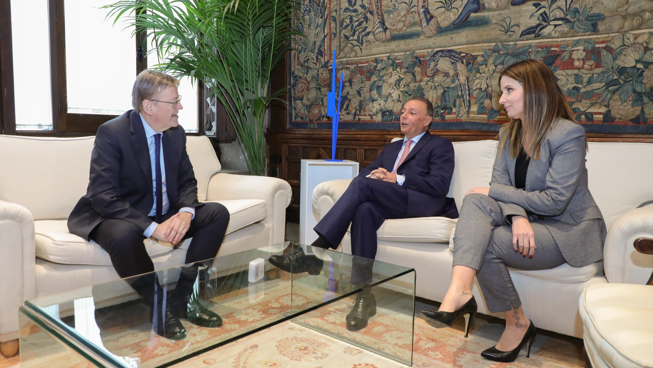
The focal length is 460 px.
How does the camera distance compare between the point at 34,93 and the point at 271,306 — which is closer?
the point at 271,306

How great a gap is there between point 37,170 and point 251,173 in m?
1.81

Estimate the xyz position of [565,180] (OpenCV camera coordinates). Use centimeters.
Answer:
(94, -1, 180)

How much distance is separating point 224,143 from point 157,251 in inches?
102

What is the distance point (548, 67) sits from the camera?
194cm

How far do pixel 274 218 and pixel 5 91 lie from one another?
194cm

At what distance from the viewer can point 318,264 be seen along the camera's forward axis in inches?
74.4

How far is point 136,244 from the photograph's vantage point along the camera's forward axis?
1.97 meters

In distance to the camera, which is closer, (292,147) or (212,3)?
(212,3)

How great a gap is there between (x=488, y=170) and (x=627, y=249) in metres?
0.96

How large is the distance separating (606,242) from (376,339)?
0.98 meters

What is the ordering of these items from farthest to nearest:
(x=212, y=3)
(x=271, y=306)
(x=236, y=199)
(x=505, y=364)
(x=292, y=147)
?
(x=292, y=147) > (x=212, y=3) > (x=236, y=199) > (x=505, y=364) > (x=271, y=306)

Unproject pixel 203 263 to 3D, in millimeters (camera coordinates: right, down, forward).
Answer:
(-484, 312, 1796)

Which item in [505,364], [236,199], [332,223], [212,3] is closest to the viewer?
[505,364]

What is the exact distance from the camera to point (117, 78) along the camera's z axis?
3.76 metres

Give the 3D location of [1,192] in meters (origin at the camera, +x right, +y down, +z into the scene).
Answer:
(-1.59, 0.04, 2.23)

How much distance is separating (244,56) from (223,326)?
2938 mm

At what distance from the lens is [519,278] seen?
1.96m

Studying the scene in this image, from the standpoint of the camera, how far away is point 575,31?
272 cm

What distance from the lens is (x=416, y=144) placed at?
9.32 feet

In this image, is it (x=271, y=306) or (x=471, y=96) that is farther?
(x=471, y=96)

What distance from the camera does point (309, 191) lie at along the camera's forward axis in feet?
11.0

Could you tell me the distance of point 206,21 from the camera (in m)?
3.43
